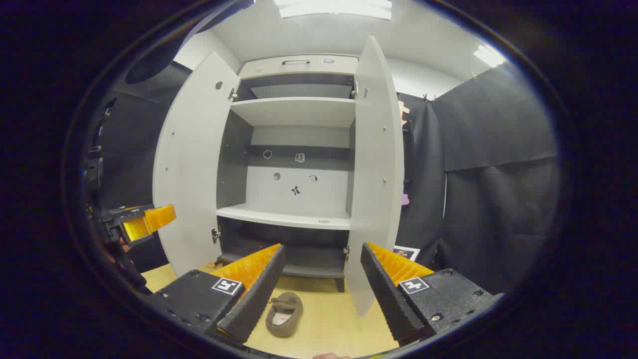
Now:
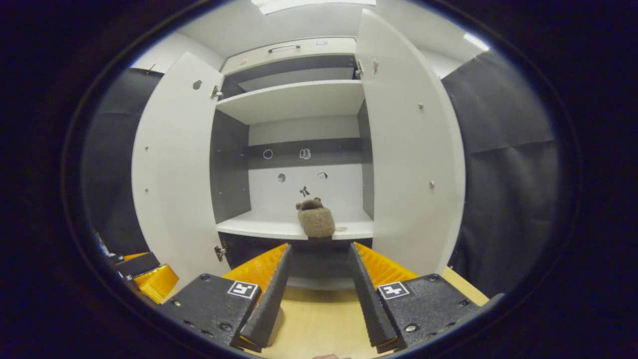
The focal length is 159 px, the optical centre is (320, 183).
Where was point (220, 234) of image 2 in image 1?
[218, 218]
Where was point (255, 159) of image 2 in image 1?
[255, 157]
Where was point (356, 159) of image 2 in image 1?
[344, 167]
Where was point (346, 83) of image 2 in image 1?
[342, 101]
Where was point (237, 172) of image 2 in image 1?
[238, 167]
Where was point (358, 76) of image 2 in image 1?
[353, 95]
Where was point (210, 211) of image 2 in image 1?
[213, 196]
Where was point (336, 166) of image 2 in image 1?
[325, 171]
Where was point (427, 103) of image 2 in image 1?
[388, 127]
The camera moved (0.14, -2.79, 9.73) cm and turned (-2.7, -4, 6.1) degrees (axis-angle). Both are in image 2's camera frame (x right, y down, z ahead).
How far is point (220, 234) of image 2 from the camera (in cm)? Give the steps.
Match in image 1: (218, 218)
Lens distortion: too large to triangulate
Depth ≈ 42.7 cm
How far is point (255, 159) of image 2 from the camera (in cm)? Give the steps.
Match in image 1: (255, 157)
Lens distortion: small
Corrected for the turn = (255, 157) rotated by (2.7, 4, -6.1) degrees = (264, 156)
Parallax in x = 264 - 255 = 9 px, too small to triangulate
Depth ≈ 67.4 cm
